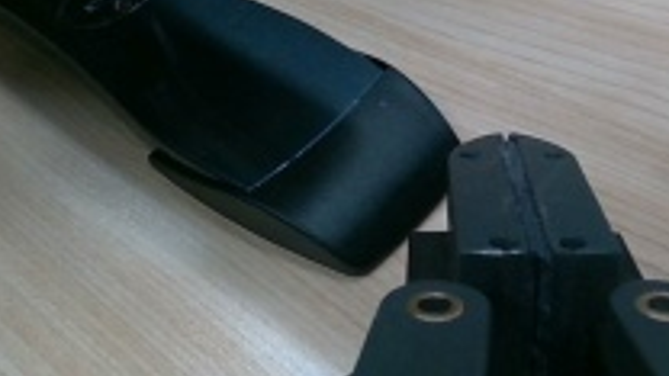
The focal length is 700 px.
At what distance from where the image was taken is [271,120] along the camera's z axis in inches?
6.25

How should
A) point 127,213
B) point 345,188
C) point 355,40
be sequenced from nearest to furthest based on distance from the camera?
point 345,188, point 127,213, point 355,40

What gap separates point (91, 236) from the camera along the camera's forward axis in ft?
0.556

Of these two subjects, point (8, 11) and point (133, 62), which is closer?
point (133, 62)

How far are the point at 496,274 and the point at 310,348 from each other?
77 millimetres

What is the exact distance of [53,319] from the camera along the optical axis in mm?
158

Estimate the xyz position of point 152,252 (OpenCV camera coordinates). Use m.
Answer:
(-0.039, 0.014, 0.163)

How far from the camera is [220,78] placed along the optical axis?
0.170 metres

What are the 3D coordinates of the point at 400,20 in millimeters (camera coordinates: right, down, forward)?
(19, -47, 194)

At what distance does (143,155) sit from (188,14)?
39 mm

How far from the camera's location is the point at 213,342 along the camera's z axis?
14.6 centimetres

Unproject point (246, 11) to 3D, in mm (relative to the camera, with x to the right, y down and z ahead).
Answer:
(-22, -46, 184)

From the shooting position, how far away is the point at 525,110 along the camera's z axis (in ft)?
0.541

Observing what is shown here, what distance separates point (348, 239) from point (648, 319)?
0.281 feet

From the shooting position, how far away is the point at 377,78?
16.0 centimetres

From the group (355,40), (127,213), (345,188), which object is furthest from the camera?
(355,40)

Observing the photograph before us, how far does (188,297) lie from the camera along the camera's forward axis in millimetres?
154

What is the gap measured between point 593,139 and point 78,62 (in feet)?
0.420

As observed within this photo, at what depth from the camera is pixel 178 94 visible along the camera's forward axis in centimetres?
17.1

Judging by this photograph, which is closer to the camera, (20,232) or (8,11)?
(20,232)

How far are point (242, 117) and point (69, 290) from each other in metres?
0.052

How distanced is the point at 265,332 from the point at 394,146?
0.046 metres

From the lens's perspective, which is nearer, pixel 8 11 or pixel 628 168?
pixel 628 168
